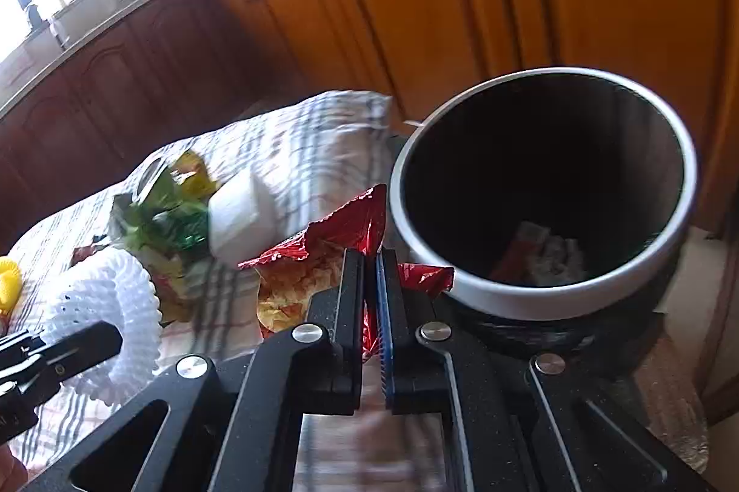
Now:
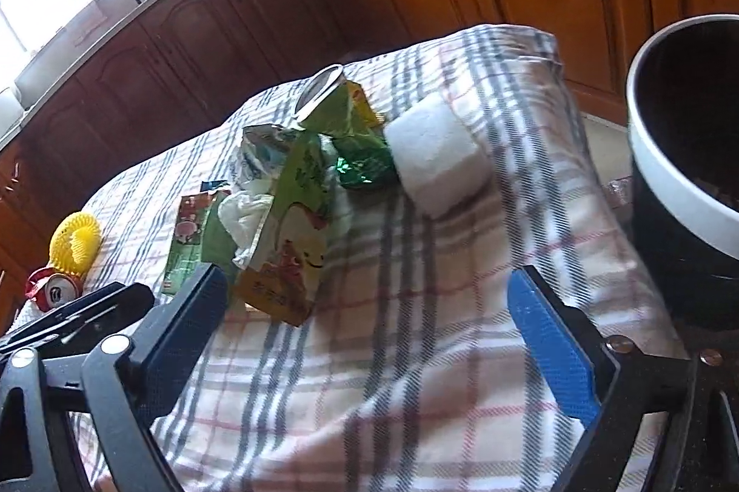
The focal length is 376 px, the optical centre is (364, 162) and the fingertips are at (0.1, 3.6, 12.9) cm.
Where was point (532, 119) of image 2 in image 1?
[314, 189]
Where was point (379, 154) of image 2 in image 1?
[204, 218]
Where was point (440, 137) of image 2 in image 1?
[238, 207]
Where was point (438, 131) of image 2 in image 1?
[239, 202]
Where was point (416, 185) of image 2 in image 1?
[218, 246]
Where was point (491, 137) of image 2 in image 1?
[285, 204]
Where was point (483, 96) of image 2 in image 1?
[291, 167]
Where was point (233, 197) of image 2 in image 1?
[105, 251]
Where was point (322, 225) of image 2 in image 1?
[168, 273]
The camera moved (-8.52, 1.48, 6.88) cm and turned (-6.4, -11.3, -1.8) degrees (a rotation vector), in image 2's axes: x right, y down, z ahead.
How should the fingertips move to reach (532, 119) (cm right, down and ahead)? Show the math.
Same point in image 1: (314, 189)
Lens distortion: too large to triangulate
Depth by eye ≈ 21.3 cm
Right of the camera ≈ 10.4 cm
Down from the camera ≈ -2.6 cm
Offset = (right, down, depth) - fingertips = (10.4, -2.6, 21.3) - (0.1, 3.6, 12.9) = (10.3, -6.2, 8.4) cm
Would the fingertips close on that exact spot? no
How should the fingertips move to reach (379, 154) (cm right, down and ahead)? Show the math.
Same point in image 1: (204, 218)
Lens distortion: too large to triangulate
Depth by eye ≈ 24.6 cm
Right of the camera = (x - centre x) * depth / focal length = (379 - 364) * 24.6 / 376 = 1.0 cm
Down from the camera = (y - centre y) * depth / focal length = (154 - 162) * 24.6 / 376 = -0.5 cm
Offset = (right, down, depth) - fingertips = (1.0, -0.5, 24.6) - (0.1, 3.6, 12.9) = (0.9, -4.1, 11.7) cm
Would the fingertips close on that exact spot? no
